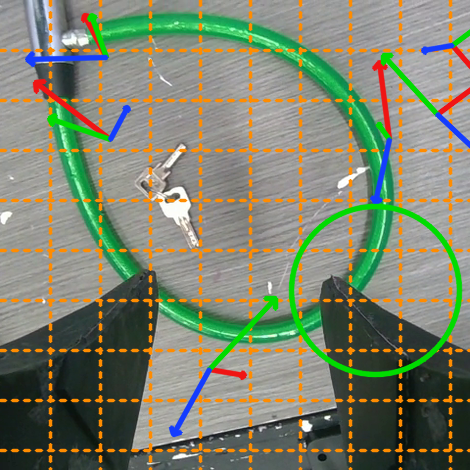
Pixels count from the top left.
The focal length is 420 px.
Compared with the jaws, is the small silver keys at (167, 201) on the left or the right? left
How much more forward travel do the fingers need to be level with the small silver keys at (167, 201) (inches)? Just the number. 4.1
